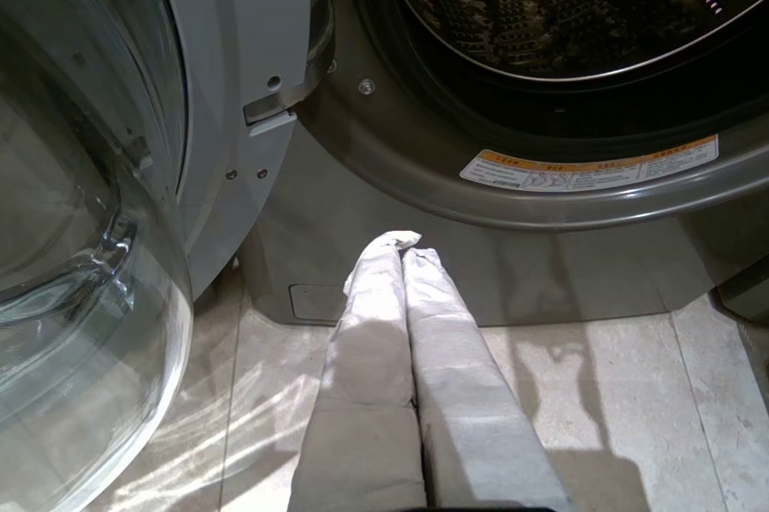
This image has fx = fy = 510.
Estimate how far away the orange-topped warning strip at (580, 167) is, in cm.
49.0
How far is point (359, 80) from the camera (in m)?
0.396
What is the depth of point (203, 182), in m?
0.308
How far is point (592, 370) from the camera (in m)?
0.757
